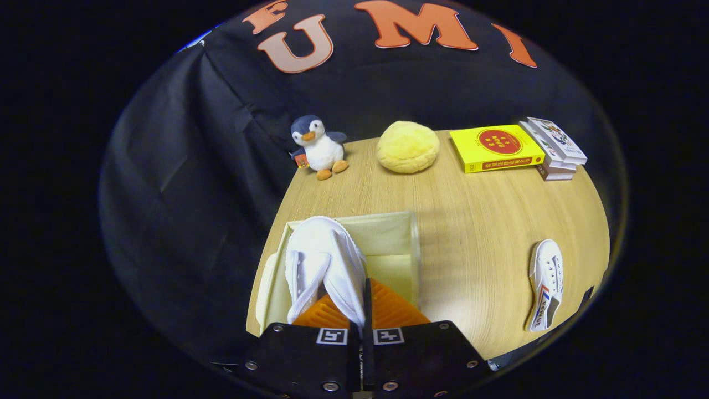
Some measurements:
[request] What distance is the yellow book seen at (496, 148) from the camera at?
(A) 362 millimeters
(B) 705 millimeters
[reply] A
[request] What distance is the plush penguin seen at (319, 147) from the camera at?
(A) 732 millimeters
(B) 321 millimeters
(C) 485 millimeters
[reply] C
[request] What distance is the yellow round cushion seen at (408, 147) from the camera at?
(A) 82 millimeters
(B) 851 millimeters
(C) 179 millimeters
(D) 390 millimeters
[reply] D
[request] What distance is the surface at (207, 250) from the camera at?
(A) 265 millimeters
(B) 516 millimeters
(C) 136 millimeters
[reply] B
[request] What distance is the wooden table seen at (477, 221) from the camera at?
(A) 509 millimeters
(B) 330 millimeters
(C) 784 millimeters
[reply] B
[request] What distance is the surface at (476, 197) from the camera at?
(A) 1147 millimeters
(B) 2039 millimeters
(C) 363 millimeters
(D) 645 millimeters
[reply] C
